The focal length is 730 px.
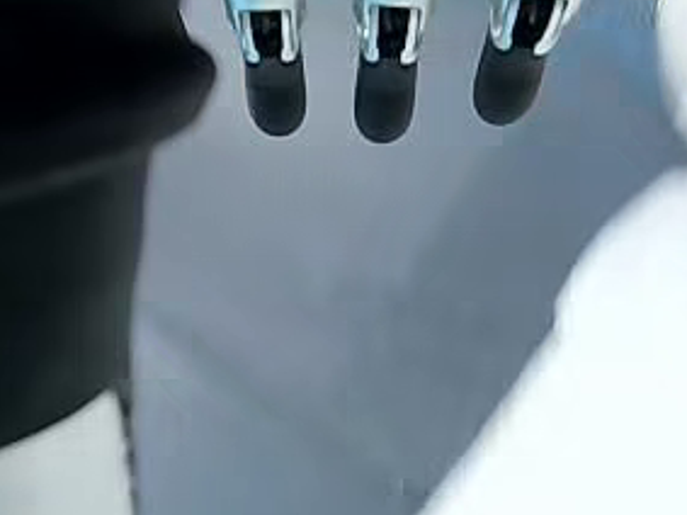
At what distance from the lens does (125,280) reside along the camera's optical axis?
66 mm

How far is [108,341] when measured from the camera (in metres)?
0.066

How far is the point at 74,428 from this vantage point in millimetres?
66

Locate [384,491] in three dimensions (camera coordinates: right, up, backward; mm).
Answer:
(60, -342, -1053)

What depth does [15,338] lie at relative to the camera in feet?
0.195

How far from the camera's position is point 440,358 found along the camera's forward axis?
3.541 feet

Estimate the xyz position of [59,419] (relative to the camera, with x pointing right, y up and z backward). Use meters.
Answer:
(-0.025, -0.014, -0.064)

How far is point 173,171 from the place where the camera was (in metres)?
1.107

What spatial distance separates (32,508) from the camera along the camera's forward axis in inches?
2.55

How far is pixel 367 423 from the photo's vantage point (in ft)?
3.504

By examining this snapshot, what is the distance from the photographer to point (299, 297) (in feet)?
3.578

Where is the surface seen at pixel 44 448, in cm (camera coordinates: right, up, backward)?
(-2.7, -1.7, -6.4)
